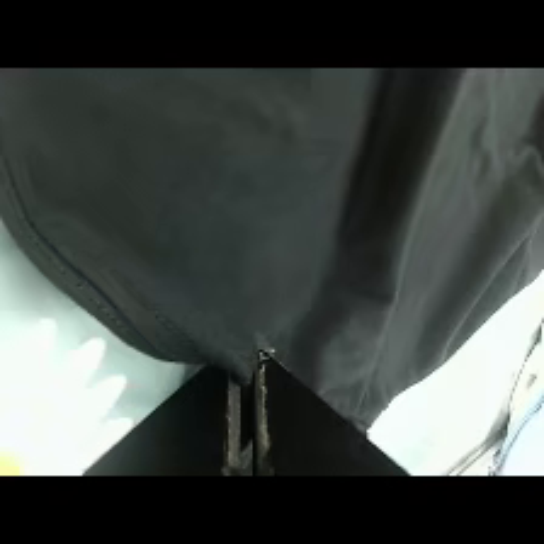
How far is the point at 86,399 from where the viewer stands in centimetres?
19.1

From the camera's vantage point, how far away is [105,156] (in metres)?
0.165

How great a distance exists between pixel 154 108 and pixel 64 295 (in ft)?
0.200

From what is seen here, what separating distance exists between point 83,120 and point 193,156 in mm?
40

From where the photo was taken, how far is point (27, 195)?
15.6 cm

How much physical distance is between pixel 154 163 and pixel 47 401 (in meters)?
0.080

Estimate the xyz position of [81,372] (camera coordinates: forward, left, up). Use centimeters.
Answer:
(18.6, 5.5, -2.9)

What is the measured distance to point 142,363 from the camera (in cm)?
20.5

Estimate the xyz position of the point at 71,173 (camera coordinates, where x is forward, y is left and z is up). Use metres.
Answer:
(0.160, 0.050, 0.030)

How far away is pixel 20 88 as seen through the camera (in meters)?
0.143

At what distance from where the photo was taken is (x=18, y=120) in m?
0.146

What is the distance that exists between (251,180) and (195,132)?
32 millimetres

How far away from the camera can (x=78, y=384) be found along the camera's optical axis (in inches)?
7.35

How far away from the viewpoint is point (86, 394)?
0.190 m

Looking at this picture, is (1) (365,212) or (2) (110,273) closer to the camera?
(2) (110,273)

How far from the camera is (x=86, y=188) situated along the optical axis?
0.165 m

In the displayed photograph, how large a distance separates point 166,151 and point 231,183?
31 mm

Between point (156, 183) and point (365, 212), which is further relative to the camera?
point (365, 212)

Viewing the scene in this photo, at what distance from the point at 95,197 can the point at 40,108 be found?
3.0 centimetres

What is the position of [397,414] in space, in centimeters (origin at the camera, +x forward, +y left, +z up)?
(41.0, -10.1, -9.3)

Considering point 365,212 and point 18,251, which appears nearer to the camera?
point 18,251
